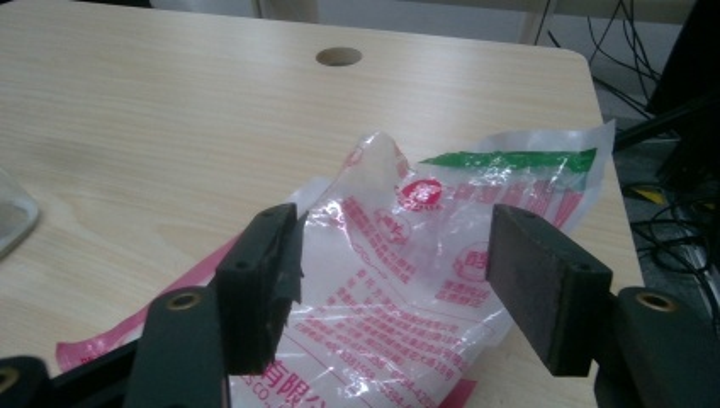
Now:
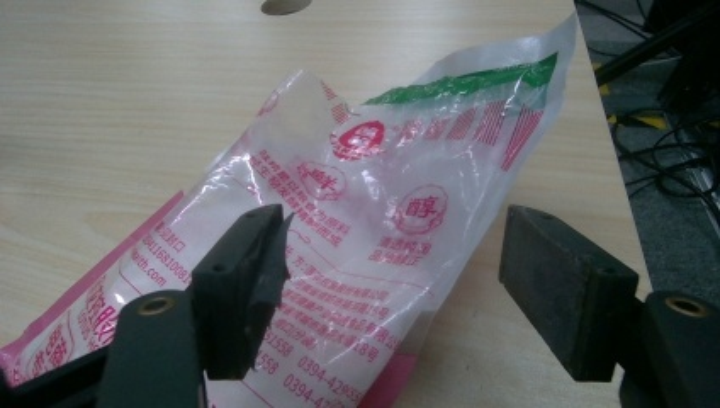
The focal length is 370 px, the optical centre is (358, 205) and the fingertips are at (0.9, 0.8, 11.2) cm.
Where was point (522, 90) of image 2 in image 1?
[564, 173]
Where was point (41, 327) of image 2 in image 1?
[133, 324]
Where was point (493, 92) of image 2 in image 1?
[539, 171]
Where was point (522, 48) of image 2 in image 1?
[566, 139]
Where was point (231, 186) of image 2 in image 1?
[328, 224]
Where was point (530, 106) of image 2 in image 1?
[571, 187]
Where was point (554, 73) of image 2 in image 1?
[593, 164]
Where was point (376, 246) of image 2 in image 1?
[440, 287]
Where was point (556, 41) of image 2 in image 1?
[596, 139]
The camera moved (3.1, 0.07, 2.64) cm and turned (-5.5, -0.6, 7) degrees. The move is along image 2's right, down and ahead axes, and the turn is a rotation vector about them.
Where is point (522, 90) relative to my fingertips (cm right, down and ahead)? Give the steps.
Match in image 1: (564, 173)
Lens distortion: small
Corrected for the turn = (564, 173) rotated by (5.5, 0.6, -7) degrees = (565, 111)
Disparity in x = 565 - 522 = 43 px
Pixels from centre = 565 - 358 = 207 px
Depth = (focal length × move right - pixels from centre × move ahead) / disparity = (370 × 3.1 - 207 × 2.64) / 43 = (1147 - 546.48) / 43 = 600.52 / 43 = 14.0 cm
Right of the camera = (x - centre x) × depth / focal length = (522 - 358) × 14.0 / 370 = 6.2 cm
Down from the camera = (y - centre y) × depth / focal length = (90 - 205) × 14.0 / 370 = -4.4 cm
Offset = (right, down, depth) - fingertips = (6.2, -4.4, 14.0) - (0.9, 0.8, 11.2) = (5.3, -5.2, 2.8) cm
Between the fingers? no
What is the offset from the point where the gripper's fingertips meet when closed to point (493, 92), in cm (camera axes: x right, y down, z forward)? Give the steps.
Match in image 1: (539, 171)
Lens distortion: small
Corrected for the turn = (539, 171) rotated by (5.5, 0.6, -7) degrees = (539, 112)
Disparity in x = 539 - 493 = 46 px
Pixels from centre = 539 - 358 = 181 px
Depth = (focal length × move right - pixels from centre × move ahead) / disparity = (370 × 3.1 - 181 × 2.64) / 46 = (1147 - 477.84) / 46 = 669.16 / 46 = 14.5 cm
Right of the camera = (x - centre x) × depth / focal length = (493 - 358) × 14.5 / 370 = 5.3 cm
Down from the camera = (y - centre y) × depth / focal length = (92 - 205) × 14.5 / 370 = -4.4 cm
Offset = (right, down, depth) - fingertips = (5.3, -4.4, 14.5) - (0.9, 0.8, 11.2) = (4.4, -5.2, 3.3) cm
Between the fingers? no
